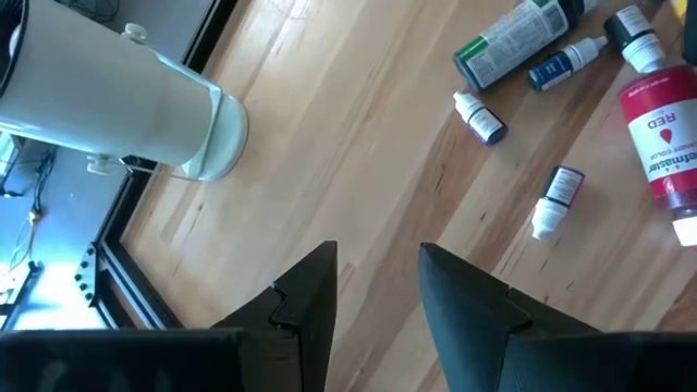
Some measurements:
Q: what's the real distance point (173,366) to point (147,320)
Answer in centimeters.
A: approx 43.2 cm
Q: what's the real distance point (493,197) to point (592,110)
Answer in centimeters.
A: approx 8.6 cm
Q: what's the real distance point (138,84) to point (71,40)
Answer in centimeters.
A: approx 5.1 cm
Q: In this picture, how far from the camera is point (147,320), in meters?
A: It's about 0.392 m away.
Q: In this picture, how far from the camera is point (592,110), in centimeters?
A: 23.5 cm or so.
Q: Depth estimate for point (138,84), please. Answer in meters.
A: Somewhere near 0.289 m.
